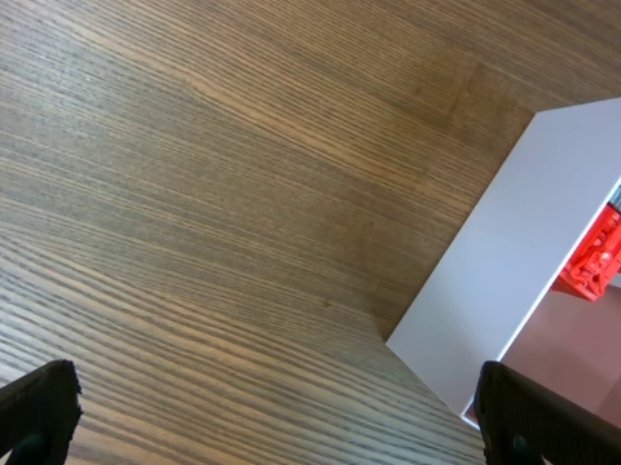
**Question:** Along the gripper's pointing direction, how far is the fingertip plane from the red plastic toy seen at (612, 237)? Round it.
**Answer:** About 5 in.

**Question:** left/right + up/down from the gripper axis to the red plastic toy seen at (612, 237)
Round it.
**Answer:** Right: 7 in / down: 1 in.

